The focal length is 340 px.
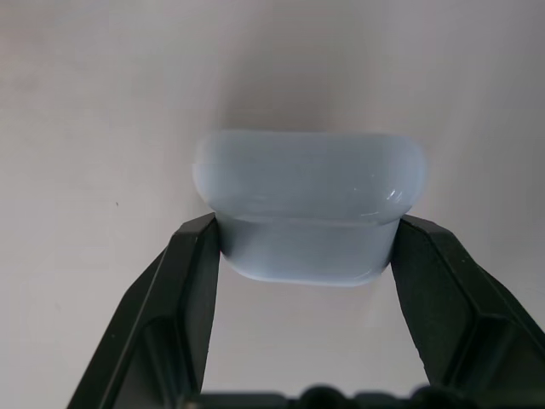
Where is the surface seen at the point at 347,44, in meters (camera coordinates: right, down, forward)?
(0.023, -0.050, 0.103)

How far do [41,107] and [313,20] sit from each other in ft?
0.324

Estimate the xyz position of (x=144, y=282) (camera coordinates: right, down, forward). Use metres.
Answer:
(-0.026, 0.016, 0.068)

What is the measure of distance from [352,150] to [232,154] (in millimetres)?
28

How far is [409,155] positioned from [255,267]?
49 millimetres

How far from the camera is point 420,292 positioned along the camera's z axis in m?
0.077

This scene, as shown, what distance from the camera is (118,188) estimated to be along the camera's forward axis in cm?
11.9

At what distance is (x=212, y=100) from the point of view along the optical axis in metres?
0.109

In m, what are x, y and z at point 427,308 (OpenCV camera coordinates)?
(0.035, 0.023, 0.074)

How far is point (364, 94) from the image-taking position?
0.104 meters

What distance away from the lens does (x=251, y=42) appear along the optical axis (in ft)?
0.345

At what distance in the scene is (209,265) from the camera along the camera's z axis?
0.085 metres

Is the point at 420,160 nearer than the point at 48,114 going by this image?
Yes

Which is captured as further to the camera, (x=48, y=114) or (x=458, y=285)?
(x=48, y=114)

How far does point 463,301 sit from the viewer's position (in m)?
0.063

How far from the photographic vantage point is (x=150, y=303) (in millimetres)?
64

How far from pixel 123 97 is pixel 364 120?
3.16 inches

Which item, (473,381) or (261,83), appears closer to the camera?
(473,381)

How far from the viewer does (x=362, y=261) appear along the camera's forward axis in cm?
8.7

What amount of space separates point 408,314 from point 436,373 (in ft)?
0.049
